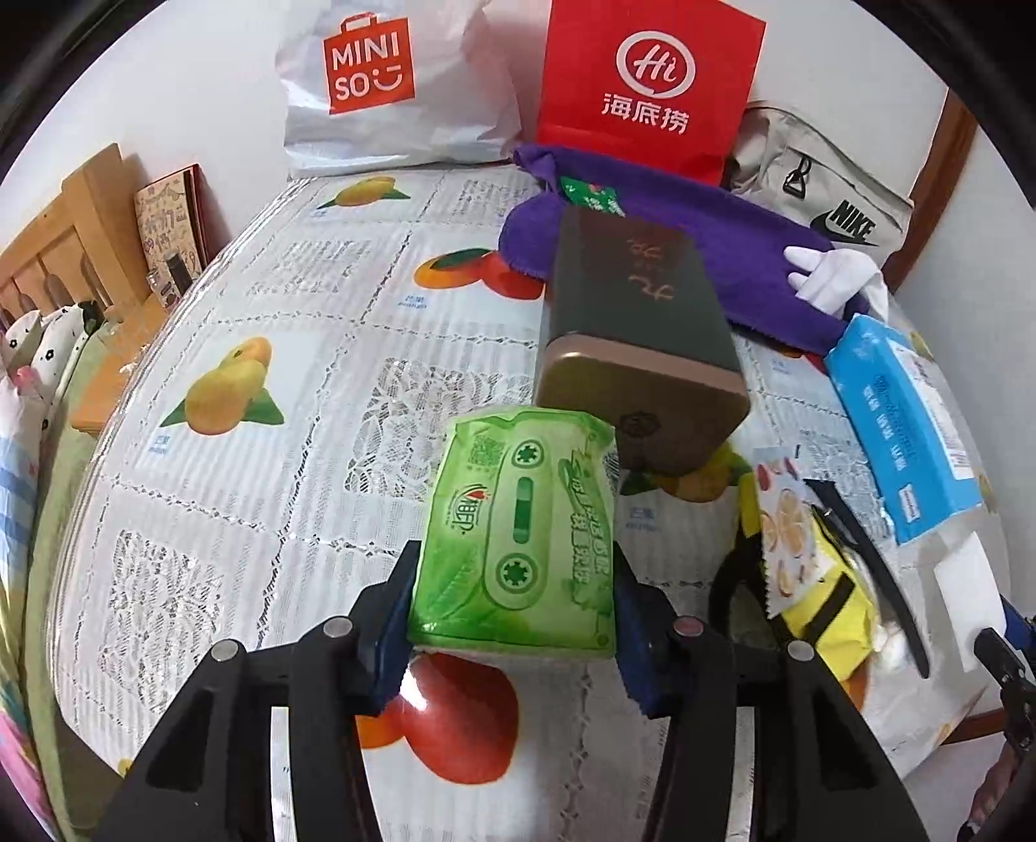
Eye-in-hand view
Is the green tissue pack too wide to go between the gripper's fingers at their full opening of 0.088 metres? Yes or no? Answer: no
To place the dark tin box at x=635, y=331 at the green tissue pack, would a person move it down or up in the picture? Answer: down
